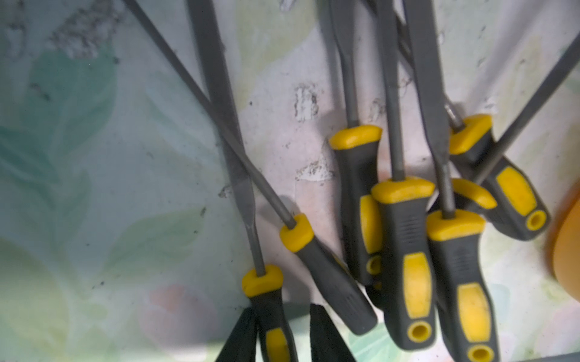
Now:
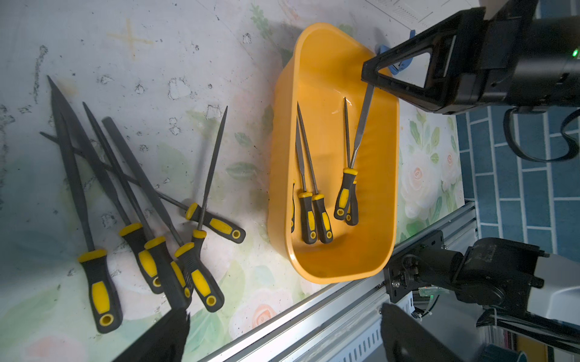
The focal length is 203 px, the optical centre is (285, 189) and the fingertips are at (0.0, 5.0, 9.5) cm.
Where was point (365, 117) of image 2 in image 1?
out of view
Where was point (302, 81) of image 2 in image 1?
out of view
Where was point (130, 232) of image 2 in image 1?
[355, 145]
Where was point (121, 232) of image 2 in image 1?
[334, 140]
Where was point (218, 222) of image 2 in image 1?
[515, 180]
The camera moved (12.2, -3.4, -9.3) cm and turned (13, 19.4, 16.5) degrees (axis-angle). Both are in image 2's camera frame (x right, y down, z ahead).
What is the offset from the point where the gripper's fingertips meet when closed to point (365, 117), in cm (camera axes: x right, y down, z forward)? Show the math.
Same point in image 1: out of view, so can't triangulate
Depth ≈ 23.5 cm
Right of the camera ≈ 9.4 cm
Down from the camera ≈ -7.8 cm
Offset = (right, down, depth) - fingertips = (9.4, -7.8, 23.5) - (0.0, 5.0, 9.5) = (9.4, -12.8, 14.0) cm
If I closed now, would that point be between the fingertips? no
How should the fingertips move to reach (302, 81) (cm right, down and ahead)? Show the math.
Same point in image 1: out of view, so can't triangulate
Depth ≈ 25.9 cm
Right of the camera ≈ 2.2 cm
Down from the camera ≈ -12.9 cm
Offset = (right, down, depth) - fingertips = (2.2, -12.9, 25.9) - (0.0, 5.0, 9.5) = (2.2, -17.9, 16.4) cm
If I closed now, would that point be between the fingertips? no
